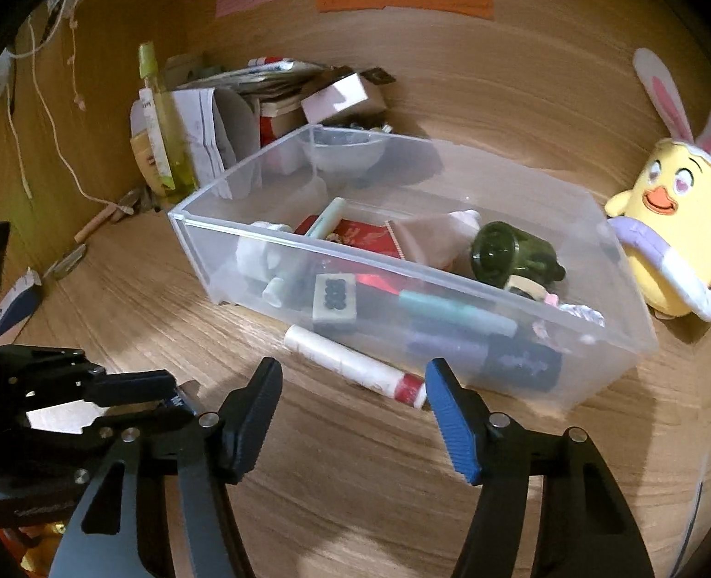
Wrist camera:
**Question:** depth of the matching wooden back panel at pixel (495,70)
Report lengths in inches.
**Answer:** approx. 8.3 inches

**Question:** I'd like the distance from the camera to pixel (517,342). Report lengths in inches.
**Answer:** approx. 4.1 inches

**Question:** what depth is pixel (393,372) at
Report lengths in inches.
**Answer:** approx. 5.4 inches

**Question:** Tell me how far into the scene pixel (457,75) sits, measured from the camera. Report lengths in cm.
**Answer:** approx. 23.5 centimetres

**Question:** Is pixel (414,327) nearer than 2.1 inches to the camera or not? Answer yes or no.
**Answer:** no

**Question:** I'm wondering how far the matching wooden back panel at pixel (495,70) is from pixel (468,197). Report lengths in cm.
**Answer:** approx. 16.7 centimetres

